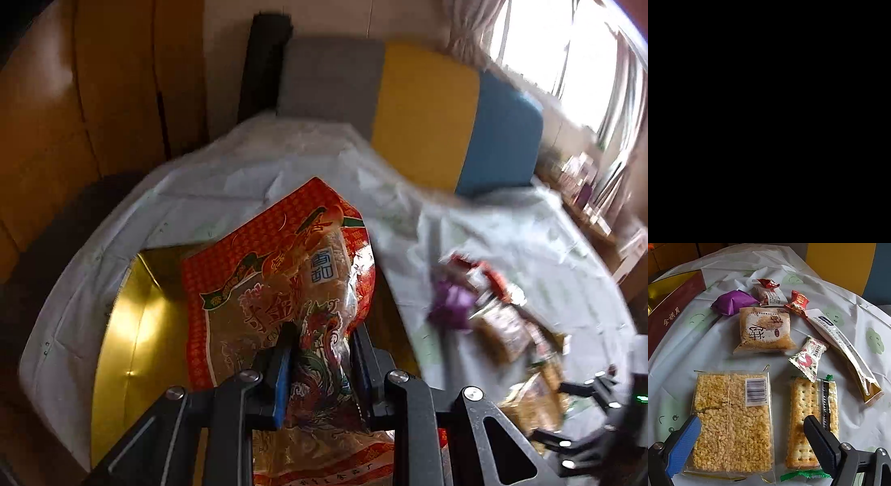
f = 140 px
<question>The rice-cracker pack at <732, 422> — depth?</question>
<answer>0.109 metres.</answer>
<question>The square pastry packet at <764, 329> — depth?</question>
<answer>0.164 metres.</answer>
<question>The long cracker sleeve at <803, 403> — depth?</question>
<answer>0.127 metres.</answer>
